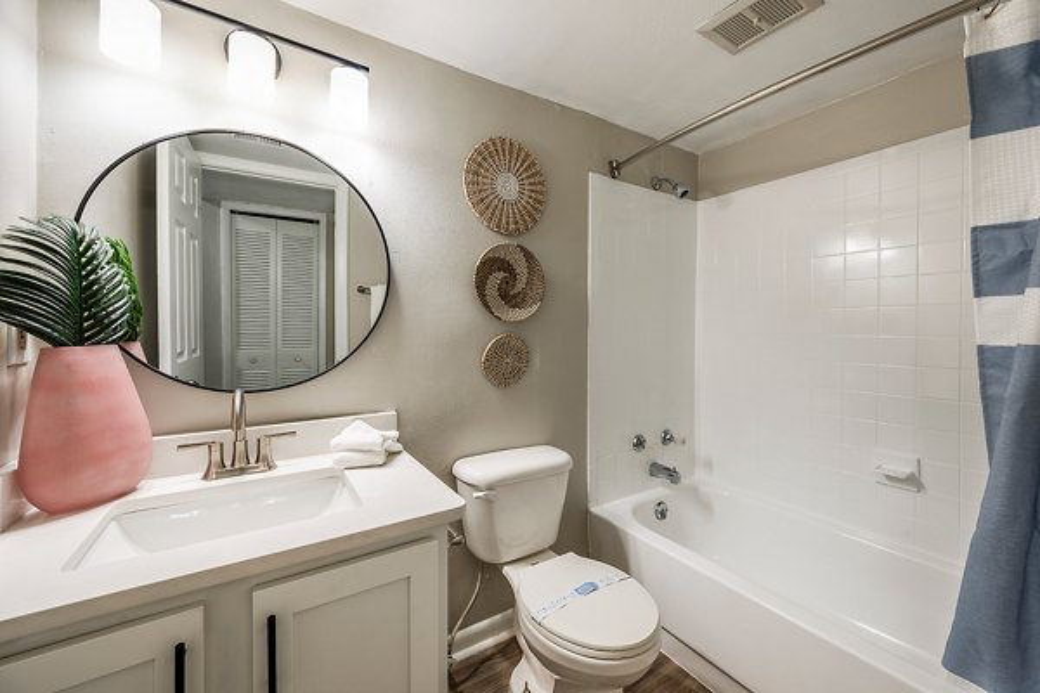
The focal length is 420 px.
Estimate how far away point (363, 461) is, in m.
1.208
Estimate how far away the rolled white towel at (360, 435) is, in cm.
122.2
